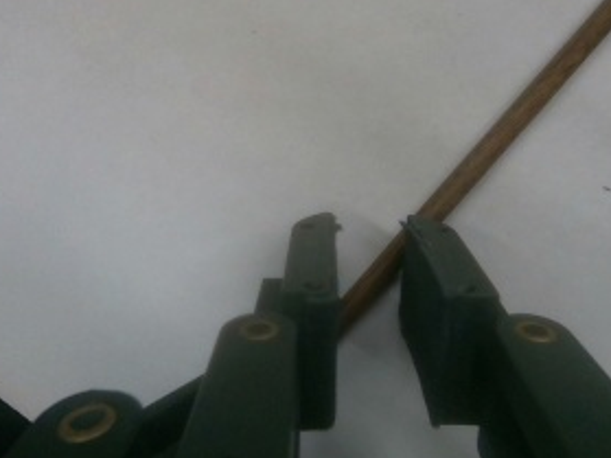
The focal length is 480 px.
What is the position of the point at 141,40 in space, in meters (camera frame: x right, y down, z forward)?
(-0.043, -0.049, 0.124)

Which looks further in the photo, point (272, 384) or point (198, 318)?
point (198, 318)

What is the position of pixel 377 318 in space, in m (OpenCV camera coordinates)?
(0.017, 0.021, 0.111)

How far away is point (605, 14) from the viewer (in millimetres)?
123

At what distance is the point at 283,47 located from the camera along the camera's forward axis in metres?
0.124

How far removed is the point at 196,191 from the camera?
11.7cm

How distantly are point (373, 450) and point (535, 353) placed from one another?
0.185ft

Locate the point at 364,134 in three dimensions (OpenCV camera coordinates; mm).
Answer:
(15, -24, 119)

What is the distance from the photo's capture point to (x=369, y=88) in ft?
0.398

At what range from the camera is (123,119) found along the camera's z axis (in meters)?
0.120

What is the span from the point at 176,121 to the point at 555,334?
0.096 metres

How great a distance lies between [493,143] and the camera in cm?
11.8

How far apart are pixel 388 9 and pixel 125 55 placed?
70 mm

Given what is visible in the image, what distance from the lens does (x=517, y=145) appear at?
0.387 feet

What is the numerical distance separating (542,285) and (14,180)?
0.130 meters

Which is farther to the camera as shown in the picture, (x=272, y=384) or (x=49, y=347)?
(x=49, y=347)

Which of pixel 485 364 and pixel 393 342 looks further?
pixel 393 342

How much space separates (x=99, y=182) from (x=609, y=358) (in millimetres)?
128

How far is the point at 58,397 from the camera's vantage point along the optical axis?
10.8cm

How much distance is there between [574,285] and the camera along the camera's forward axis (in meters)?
0.111
